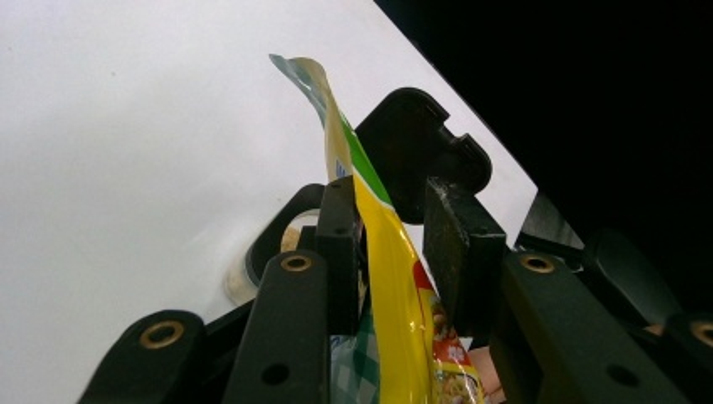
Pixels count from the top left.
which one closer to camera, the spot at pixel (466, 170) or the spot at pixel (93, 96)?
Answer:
the spot at pixel (466, 170)
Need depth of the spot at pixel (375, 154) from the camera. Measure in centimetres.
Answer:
21.6 cm
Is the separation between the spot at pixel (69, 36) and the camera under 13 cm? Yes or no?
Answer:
no
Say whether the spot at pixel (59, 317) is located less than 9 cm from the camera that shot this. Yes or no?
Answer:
no
